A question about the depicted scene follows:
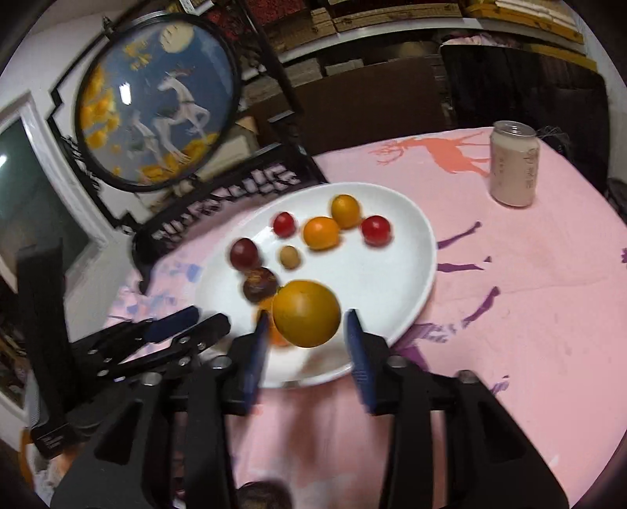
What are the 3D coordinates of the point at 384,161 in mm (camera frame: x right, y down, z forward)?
(124, -157, 370)

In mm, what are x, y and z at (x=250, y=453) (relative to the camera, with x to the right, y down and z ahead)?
(-46, 155, 136)

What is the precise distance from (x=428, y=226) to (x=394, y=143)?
29.2 cm

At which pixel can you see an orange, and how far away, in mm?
(307, 313), 118 mm

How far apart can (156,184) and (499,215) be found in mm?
487

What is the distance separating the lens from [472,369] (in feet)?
0.42

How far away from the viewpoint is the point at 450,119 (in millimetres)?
749

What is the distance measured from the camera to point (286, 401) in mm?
163

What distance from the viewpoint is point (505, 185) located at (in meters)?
0.20

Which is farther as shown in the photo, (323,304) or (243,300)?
(243,300)

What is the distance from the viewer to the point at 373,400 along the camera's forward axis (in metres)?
0.06

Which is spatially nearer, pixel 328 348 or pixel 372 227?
pixel 328 348

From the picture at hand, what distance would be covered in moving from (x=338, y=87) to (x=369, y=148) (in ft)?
2.00

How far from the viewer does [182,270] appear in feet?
1.17

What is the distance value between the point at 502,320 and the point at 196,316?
0.846 feet

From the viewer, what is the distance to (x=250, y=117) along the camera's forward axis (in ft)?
3.13

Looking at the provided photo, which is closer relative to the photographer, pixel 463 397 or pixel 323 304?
pixel 463 397

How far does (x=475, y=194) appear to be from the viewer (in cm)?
24.2
